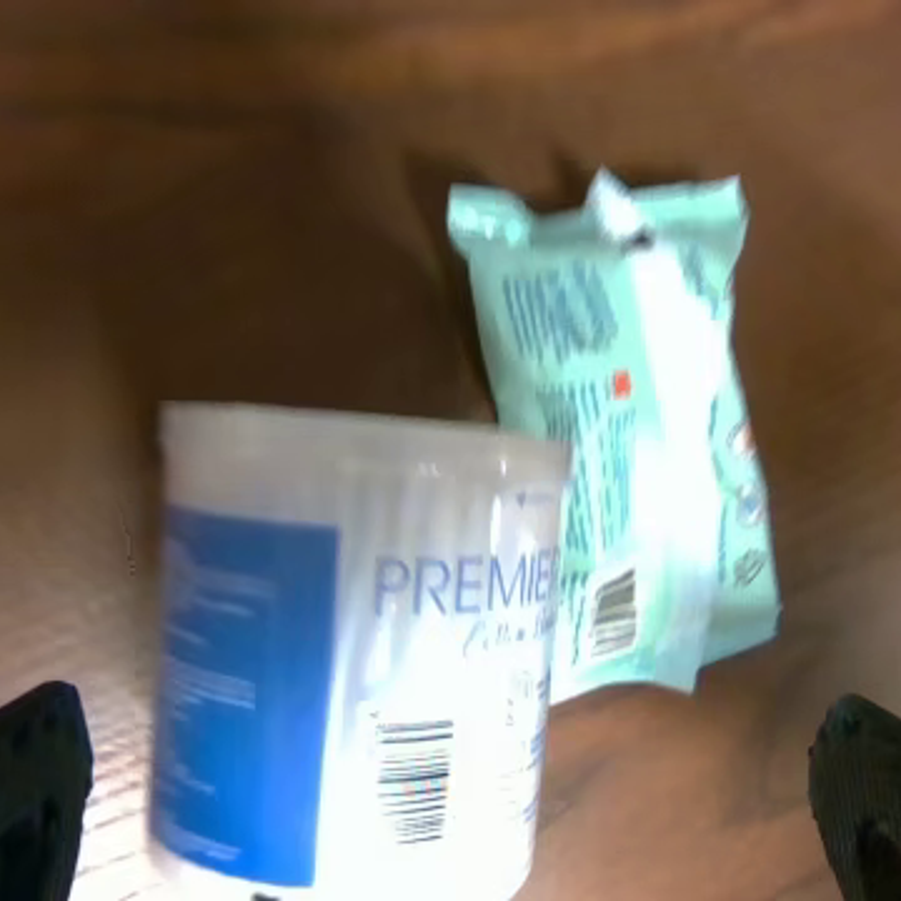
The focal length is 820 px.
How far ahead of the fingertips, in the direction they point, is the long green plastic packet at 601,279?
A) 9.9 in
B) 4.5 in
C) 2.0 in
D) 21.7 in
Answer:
B)
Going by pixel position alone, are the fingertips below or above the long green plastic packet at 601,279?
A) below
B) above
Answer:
A)
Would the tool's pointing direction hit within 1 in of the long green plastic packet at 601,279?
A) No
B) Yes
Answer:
A)
